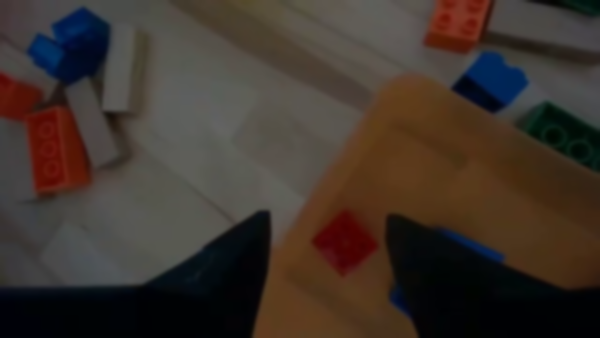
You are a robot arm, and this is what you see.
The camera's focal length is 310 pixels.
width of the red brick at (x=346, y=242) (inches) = 1.3
